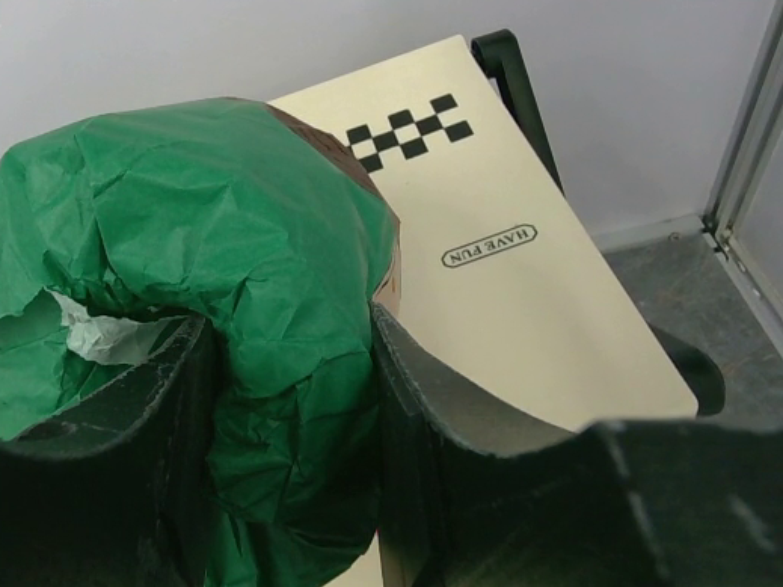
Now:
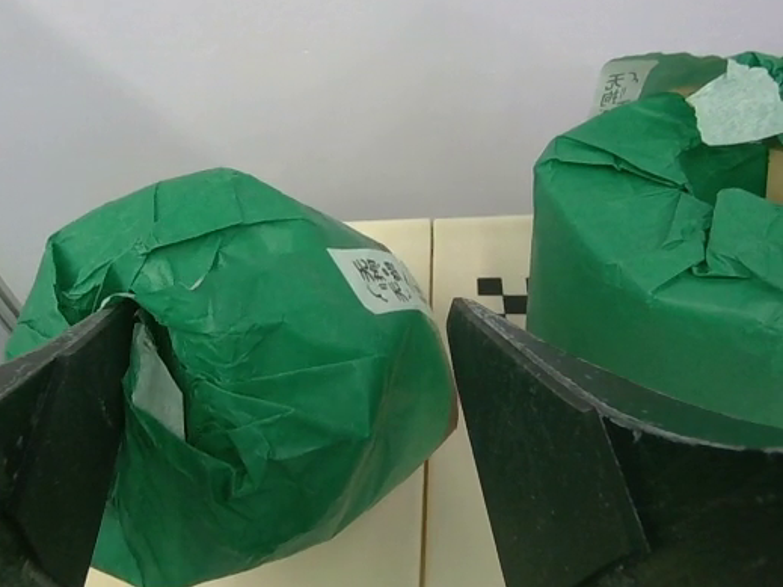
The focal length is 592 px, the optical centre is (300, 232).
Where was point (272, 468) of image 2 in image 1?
moved
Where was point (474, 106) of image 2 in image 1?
[173, 38]
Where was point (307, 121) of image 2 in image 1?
[32, 93]
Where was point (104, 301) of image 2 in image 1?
moved
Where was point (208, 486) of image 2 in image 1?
moved
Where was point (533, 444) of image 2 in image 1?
on the gripper
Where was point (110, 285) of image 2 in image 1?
moved
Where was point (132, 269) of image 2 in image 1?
moved
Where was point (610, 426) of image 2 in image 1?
on the gripper
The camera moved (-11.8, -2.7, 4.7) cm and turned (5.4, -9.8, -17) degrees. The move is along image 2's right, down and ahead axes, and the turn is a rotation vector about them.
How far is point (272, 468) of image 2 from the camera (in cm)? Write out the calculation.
Match in image 1: it moved, so can't triangulate
Estimated depth ≈ 12.0 cm
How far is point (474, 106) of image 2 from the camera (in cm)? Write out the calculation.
Match in image 1: (173, 38)
Lens distortion: small
Without the rotation = (173, 38) rotated by (-5.4, 9.8, 17) degrees = (328, 87)
Parallax in x = 328 − 474 = -146 px
Pixels from centre = 328 − 300 = 28 px
Depth = (focal length × move right − pixels from centre × move ahead) ÷ parallax = (592 × (-11.8) − 28 × 4.7) ÷ (-146) = (-6985.6 − 131.6) ÷ (-146) = -7117.2 ÷ (-146) = 48.7 cm
